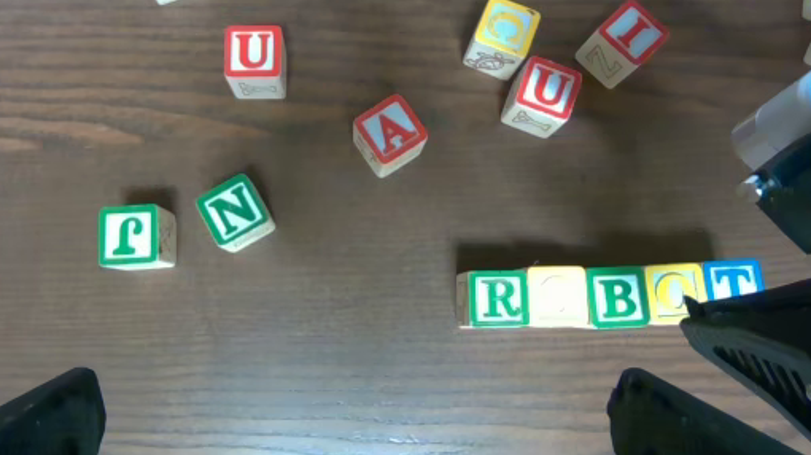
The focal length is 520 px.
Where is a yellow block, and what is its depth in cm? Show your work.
Position in the image: (675, 280)
Endpoints: (648, 296), (705, 290)
Size in pixels = sqrt((705 - 648)^2 + (296 - 290)^2) = 57 px
True size: about 3.0 cm
Distance from the camera = focal length * true size / size in pixels = 520 * 3.0 / 57 = 27.4 cm
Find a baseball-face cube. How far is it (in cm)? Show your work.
Position in the image: (255, 42)
Endpoints: (255, 26), (255, 97)
Size in pixels = 97 - 26 = 71 px
True size: about 3.8 cm
Distance from the camera = focal length * true size / size in pixels = 520 * 3.8 / 71 = 27.8 cm
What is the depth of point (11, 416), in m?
0.076
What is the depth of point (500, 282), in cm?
25.9
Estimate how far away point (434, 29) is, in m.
0.314
